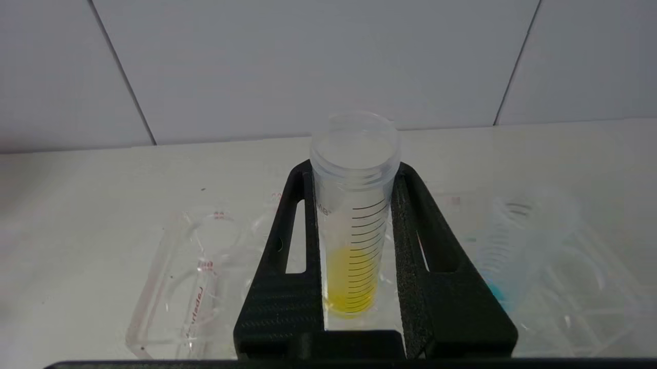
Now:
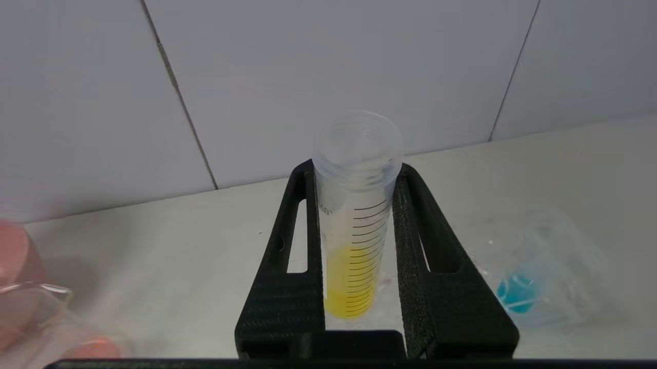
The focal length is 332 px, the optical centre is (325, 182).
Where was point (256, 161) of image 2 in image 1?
[206, 113]
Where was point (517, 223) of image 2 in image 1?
[517, 225]
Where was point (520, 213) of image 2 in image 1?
[524, 214]
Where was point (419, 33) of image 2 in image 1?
out of view
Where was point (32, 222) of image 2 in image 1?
out of view
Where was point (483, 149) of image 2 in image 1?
[492, 135]
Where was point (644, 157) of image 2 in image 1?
out of view
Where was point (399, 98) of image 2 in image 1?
[382, 50]
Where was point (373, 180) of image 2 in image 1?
moved
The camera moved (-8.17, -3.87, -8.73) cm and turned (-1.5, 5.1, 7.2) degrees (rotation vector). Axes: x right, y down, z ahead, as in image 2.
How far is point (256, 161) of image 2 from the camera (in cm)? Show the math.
Match in image 1: (206, 113)
Lens distortion: small
Corrected for the turn = (206, 113) rotated by (1.5, -5.1, -7.2) degrees = (162, 119)
Shift in x = 162 - 256 = -94 px
Pixels from centre = 162 - 325 = -163 px
Depth = (focal length * move right - pixels from centre * move ahead) / shift = (332 * (-8.17) - (-163) * (-8.73)) / (-94) = (-2712.44 - 1422.99) / (-94) = -4135.43 / (-94) = 44.0 cm
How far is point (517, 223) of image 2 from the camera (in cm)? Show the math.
Match in image 1: (517, 225)
Lens distortion: small
Corrected for the turn = (517, 225) rotated by (1.5, -5.1, -7.2) degrees = (482, 193)
Shift in x = 482 - 517 = -35 px
Pixels from centre = 482 - 325 = 157 px
Depth = (focal length * move right - pixels from centre * move ahead) / shift = (332 * (-8.17) - 157 * (-8.73)) / (-35) = (-2712.44 - (-1370.61)) / (-35) = -1341.83 / (-35) = 38.3 cm
